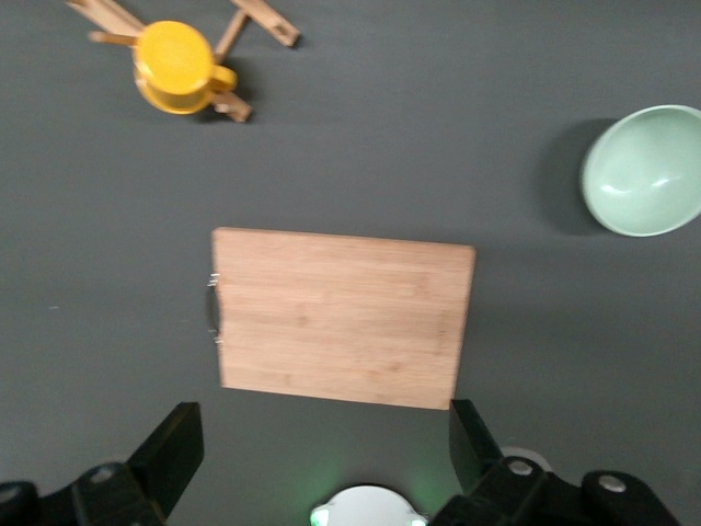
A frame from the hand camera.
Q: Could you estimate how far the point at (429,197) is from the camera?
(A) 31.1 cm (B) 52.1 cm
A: B
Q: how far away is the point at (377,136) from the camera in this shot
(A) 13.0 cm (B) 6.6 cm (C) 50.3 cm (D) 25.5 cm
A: C
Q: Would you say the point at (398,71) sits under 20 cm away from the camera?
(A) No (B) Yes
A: A
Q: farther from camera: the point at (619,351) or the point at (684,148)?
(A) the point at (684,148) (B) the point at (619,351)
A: B
